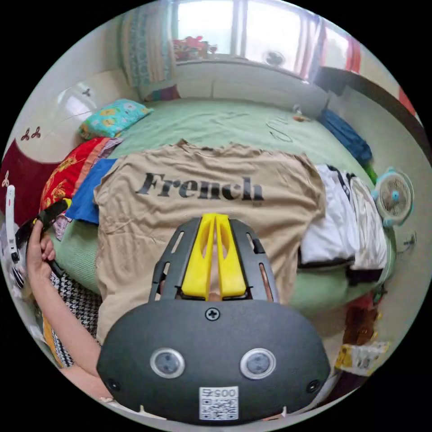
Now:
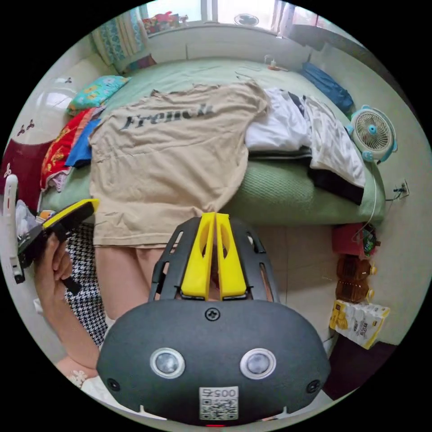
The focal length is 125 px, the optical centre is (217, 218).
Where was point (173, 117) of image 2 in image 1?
[209, 193]
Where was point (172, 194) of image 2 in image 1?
hidden
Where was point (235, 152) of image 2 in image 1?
[290, 266]
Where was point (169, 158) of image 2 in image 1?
hidden
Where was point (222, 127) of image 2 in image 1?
[276, 227]
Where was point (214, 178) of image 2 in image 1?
hidden
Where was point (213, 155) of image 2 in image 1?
hidden
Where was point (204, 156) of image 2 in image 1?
hidden
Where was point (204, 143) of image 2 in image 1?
hidden
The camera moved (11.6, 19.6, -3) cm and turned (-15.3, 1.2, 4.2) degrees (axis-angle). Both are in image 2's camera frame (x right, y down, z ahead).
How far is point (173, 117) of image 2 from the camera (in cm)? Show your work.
Same point in image 1: (209, 193)
Lens distortion: too large to triangulate
Depth by eye ≈ 33.7 cm
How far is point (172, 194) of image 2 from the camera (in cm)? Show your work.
Same point in image 1: hidden, so can't triangulate
Depth by eye ≈ 29.3 cm
